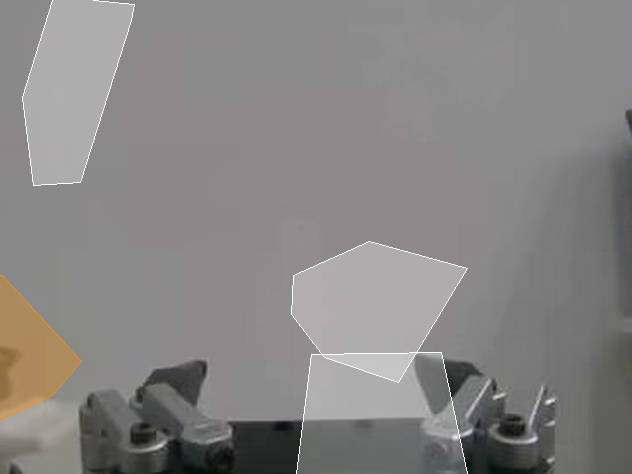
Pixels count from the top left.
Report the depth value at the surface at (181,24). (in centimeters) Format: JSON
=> {"value_cm": 66.9}
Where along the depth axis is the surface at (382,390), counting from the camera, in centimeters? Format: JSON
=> {"value_cm": 66.0}
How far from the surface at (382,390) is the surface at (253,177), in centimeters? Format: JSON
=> {"value_cm": 29.1}
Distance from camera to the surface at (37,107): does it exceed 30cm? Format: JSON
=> {"value": true}
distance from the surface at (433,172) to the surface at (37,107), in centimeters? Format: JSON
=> {"value_cm": 47.2}
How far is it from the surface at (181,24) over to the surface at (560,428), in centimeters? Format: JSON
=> {"value_cm": 66.5}
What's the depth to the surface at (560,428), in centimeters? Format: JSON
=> {"value_cm": 68.8}
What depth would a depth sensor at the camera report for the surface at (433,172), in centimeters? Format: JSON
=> {"value_cm": 70.3}
